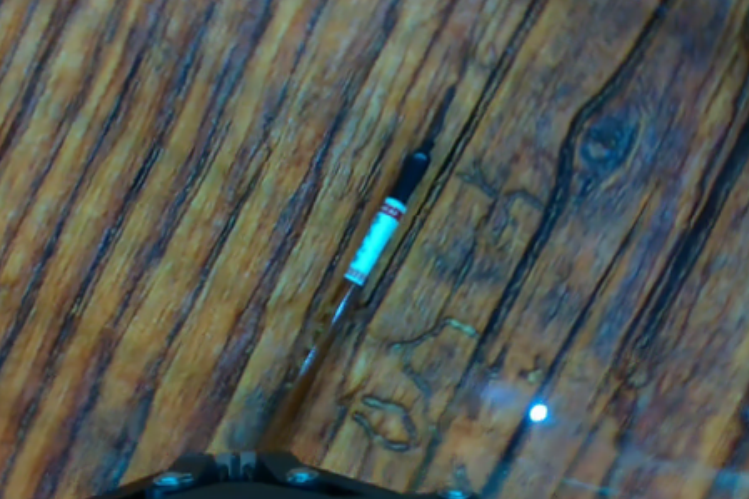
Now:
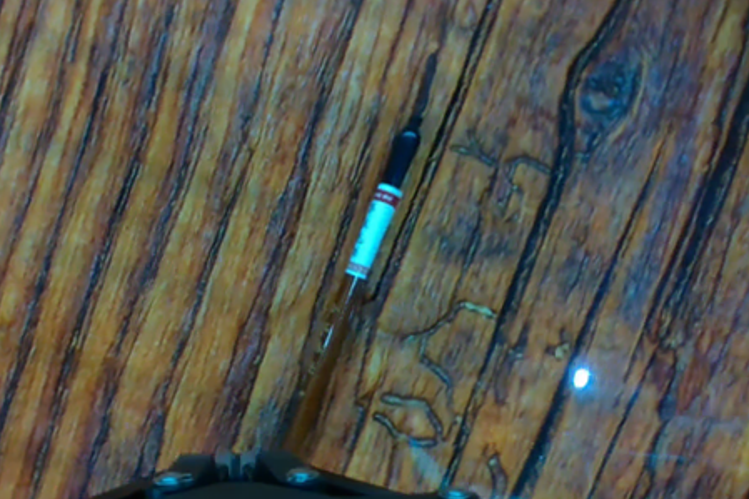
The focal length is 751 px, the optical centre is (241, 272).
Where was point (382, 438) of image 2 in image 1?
[359, 437]
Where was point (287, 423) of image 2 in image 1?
[270, 412]
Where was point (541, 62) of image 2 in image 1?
[549, 107]
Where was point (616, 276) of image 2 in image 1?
[592, 313]
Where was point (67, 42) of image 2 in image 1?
[108, 22]
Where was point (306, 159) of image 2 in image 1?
[320, 165]
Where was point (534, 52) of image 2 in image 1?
[544, 97]
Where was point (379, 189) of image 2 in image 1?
[386, 203]
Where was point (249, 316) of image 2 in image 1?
[247, 306]
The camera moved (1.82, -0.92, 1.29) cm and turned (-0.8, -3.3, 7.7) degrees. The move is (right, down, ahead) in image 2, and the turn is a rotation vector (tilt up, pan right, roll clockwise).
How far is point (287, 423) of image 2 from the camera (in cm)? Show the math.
In image 1: (270, 412)
Lens distortion: small
Without the rotation = (270, 412) rotated by (0.8, 3.3, -7.7) degrees = (331, 394)
Shift in x = 331 - 287 = 44 px
Pixels from centre = 331 - 241 = 90 px
Depth = (focal length × move right - pixels from centre × move ahead) / shift = (751 × 1.82 - 90 × 1.29) / 44 = (1366.82 - 116.1) / 44 = 1250.72 / 44 = 28.4 cm
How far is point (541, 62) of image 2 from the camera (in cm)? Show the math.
In image 1: (549, 107)
Lens distortion: small
Without the rotation = (549, 107) rotated by (0.8, 3.3, -7.7) degrees = (575, 48)
Shift in x = 575 - 541 = 34 px
Pixels from centre = 575 - 241 = 334 px
Depth = (focal length × move right - pixels from centre × move ahead) / shift = (751 × 1.82 - 334 × 1.29) / 34 = (1366.82 - 430.86) / 34 = 935.96 / 34 = 27.5 cm
